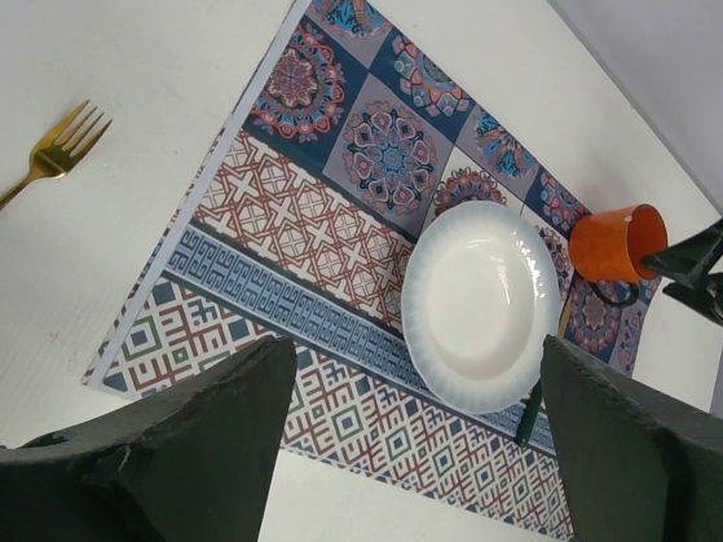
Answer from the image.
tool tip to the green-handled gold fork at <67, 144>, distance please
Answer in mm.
320 millimetres

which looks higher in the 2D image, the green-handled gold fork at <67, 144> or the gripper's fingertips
the green-handled gold fork at <67, 144>

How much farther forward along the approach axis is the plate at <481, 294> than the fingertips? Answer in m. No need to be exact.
0.25 metres

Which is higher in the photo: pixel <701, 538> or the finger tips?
the finger tips

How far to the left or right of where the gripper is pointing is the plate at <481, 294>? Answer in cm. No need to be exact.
7 centimetres to the right

